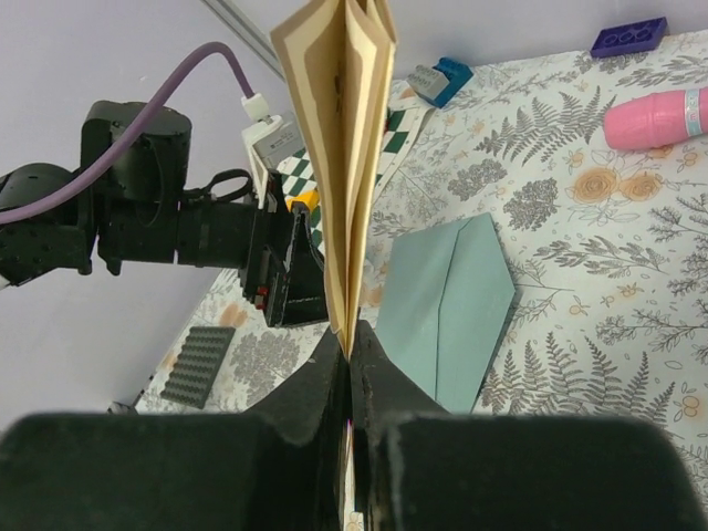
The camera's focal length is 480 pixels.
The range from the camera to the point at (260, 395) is 24.2 in.
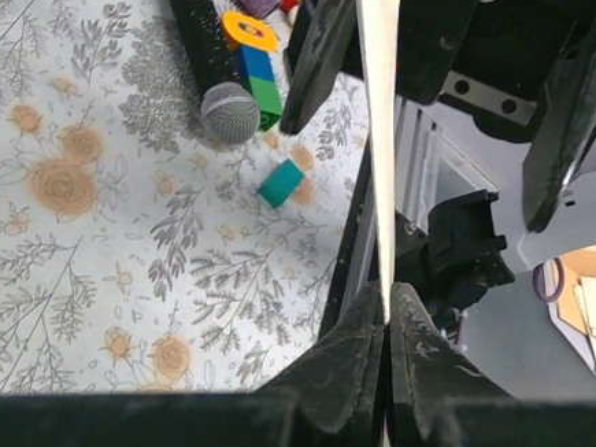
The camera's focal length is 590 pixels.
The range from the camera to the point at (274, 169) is 22.6 in.
